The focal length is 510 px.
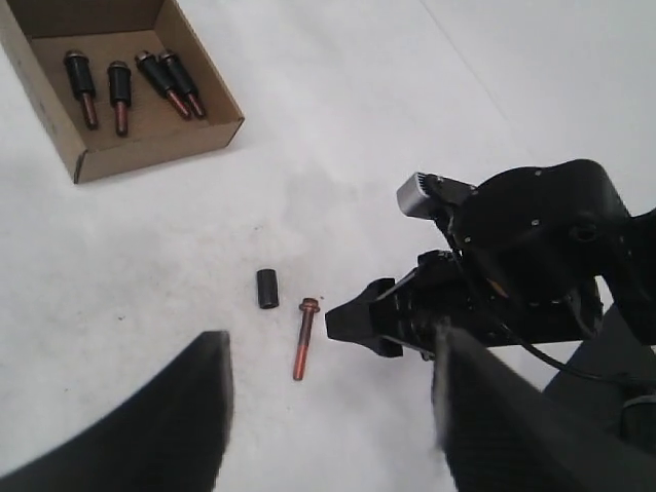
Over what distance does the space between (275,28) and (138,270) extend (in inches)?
13.95

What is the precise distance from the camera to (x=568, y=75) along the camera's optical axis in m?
0.80

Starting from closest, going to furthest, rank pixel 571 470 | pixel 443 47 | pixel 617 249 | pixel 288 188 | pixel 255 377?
pixel 571 470 < pixel 617 249 < pixel 255 377 < pixel 288 188 < pixel 443 47

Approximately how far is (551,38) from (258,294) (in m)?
0.67

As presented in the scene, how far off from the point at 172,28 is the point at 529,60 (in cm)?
56.6

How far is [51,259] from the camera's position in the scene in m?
0.39

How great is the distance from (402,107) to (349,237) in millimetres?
234

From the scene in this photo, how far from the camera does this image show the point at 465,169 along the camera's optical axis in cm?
68.7

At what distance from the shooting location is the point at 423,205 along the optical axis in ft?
1.16

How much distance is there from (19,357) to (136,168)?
17.7 cm

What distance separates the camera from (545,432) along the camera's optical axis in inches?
2.96

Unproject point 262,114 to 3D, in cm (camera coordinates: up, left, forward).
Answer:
(14.3, 7.1, 54.6)

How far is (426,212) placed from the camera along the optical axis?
0.36 meters

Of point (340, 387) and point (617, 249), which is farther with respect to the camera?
point (340, 387)

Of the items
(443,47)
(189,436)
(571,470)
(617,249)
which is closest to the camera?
(571,470)

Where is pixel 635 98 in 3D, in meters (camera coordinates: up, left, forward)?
(0.242, -0.502, 0.826)

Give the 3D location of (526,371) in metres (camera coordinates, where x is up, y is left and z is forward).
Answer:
(-0.142, -0.226, 0.588)

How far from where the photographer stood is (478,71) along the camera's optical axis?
80.0 cm

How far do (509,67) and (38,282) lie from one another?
2.351 feet

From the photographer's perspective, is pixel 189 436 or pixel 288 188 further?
pixel 288 188

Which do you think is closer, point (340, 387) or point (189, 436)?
point (189, 436)

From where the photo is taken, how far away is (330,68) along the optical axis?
0.63 metres

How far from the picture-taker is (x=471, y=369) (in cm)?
9.5
